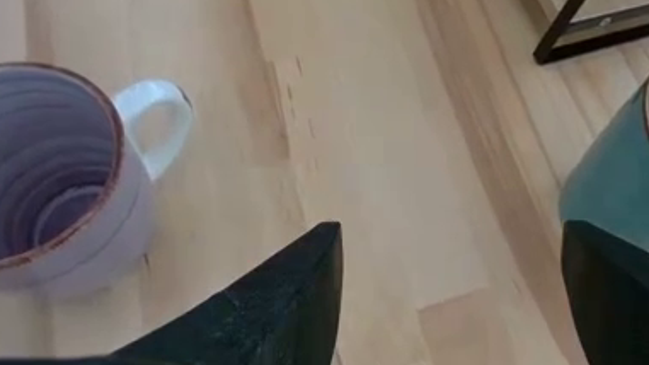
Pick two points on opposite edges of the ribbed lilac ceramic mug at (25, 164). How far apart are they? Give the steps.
True size ≈ 8.9 cm
Edge pixels: (9, 289), (39, 66)
Size in pixels = √((39 - 9)² + (289 - 66)²) = 225 px
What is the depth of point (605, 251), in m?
0.089
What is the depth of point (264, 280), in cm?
7.8
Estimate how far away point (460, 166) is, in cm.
35.3
